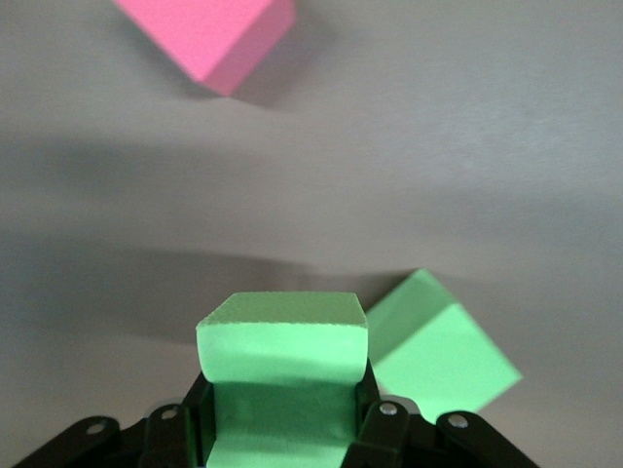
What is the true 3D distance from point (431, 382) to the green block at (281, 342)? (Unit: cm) ~11.6 centimetres
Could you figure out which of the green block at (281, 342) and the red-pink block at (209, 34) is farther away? The red-pink block
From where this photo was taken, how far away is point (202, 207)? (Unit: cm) ~24.4 centimetres
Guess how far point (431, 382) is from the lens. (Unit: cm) ~20.5 centimetres
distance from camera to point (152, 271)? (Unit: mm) ~253 millimetres
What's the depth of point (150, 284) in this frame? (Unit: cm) ~25.5 centimetres
